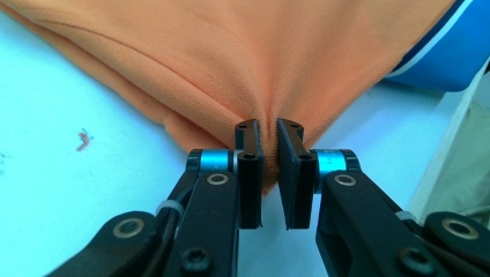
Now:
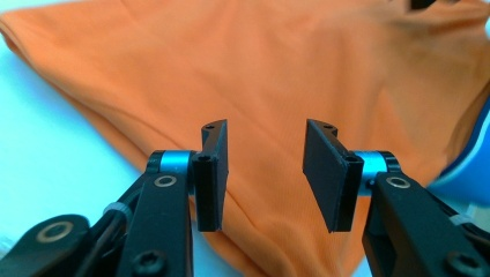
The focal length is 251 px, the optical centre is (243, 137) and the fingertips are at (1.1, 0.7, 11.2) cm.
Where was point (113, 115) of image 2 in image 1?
[75, 35]
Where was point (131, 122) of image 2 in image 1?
[95, 39]
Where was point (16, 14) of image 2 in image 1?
out of view
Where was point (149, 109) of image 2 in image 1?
[112, 24]
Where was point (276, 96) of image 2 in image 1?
[246, 10]
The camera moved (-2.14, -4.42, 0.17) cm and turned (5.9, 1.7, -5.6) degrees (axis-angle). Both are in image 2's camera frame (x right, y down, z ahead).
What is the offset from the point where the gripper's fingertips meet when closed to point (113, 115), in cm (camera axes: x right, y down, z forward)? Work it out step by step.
In image 1: (75, 35)
Lens distortion: small
With the camera's turn undone = (75, 35) rotated by (-5.9, -1.7, 5.6) degrees = (80, 47)
Parallax in y = 47 - 115 = -68 px
Pixels from centre = 47 - 137 = -90 px
Depth = (focal length * move down - pixels from centre * move ahead) / parallax = (251 * (-4.42) - (-90) * 0.17) / (-68) = (-1109.42 - (-15.3)) / (-68) = -1094.12 / (-68) = 16.1 cm
Right of the camera = (x - centre x) * depth / focal length = (113 - 243) * 16.1 / 251 = -8.3 cm
Down from the camera = (y - centre y) * depth / focal length = (115 - 137) * 16.1 / 251 = -1.4 cm
From the fingertips = (right, down, depth) - fingertips = (-8.3, -1.4, 16.1) - (1.1, 0.7, 11.2) = (-9.4, -2.1, 4.9) cm
Between the fingers? no
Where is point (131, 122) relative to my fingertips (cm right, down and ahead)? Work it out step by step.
In image 1: (95, 39)
Lens distortion: small
With the camera's turn undone = (95, 39) rotated by (-5.9, -1.7, 5.6) degrees = (99, 52)
Parallax in y = 52 - 122 = -70 px
Pixels from centre = 52 - 137 = -85 px
Depth = (focal length * move down - pixels from centre * move ahead) / parallax = (251 * (-4.42) - (-85) * 0.17) / (-70) = (-1109.42 - (-14.45)) / (-70) = -1094.97 / (-70) = 15.6 cm
Right of the camera = (x - centre x) * depth / focal length = (131 - 243) * 15.6 / 251 = -7.0 cm
Down from the camera = (y - centre y) * depth / focal length = (122 - 137) * 15.6 / 251 = -0.9 cm
From the fingertips = (right, down, depth) - fingertips = (-7.0, -0.9, 15.6) - (1.1, 0.7, 11.2) = (-8.1, -1.6, 4.4) cm
Between the fingers? no
